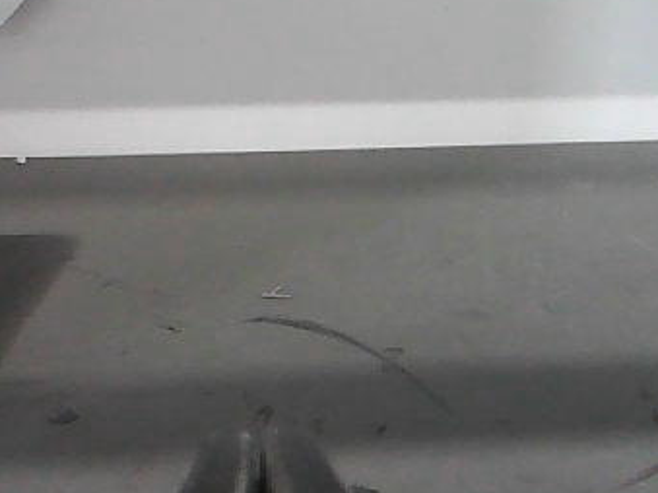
Checking the spot at <360, 484> against the spot at <435, 47>, the one with less depth is the spot at <360, 484>.
The vector from the spot at <360, 484> to the spot at <290, 113> has a length of 60 cm.
The spot at <290, 113> has a depth from the camera of 98 cm.
Weighing the spot at <257, 49> against the spot at <482, 233> for camera distance, the nearer is the spot at <482, 233>.
The vector from the spot at <639, 92> to the spot at <435, 47> has a length of 22 cm.
Looking at the spot at <61, 278> and the spot at <639, 92>, what sits nearer the lens is the spot at <61, 278>.
